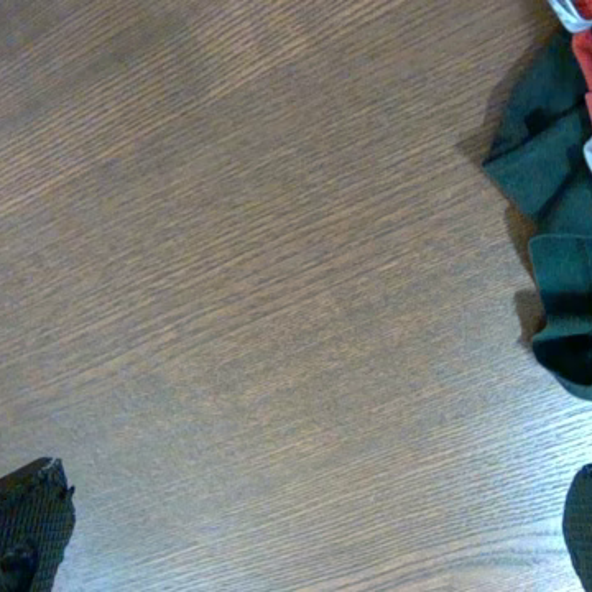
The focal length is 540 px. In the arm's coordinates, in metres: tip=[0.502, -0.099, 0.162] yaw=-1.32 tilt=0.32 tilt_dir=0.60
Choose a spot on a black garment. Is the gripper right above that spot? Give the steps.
Black garment: at (591, 344)
Spot straight below the gripper: (358, 322)
Gap right in the image ≈ 0.105 m
Gap up in the image ≈ -0.005 m
Image right, in the arm's axes = (cos(yaw), sin(yaw)) = (cos(-1.32), sin(-1.32)) = (0.248, -0.969)
Image up, in the arm's axes = (-sin(yaw), cos(yaw)) = (0.969, 0.248)
Move = gap right × image right + gap up × image up = 0.105 × (0.248, -0.969) + (-0.005) × (0.969, 0.248) = (0.021, -0.103) m
Target = tip + move = (0.502, -0.099) + (0.021, -0.103) = (0.523, -0.202) m
Distance to move = √(0.021² + (-0.103)²) = 0.105 m
Lined up (within 0.02 m)? 0.105 ≥ 0.02, so no
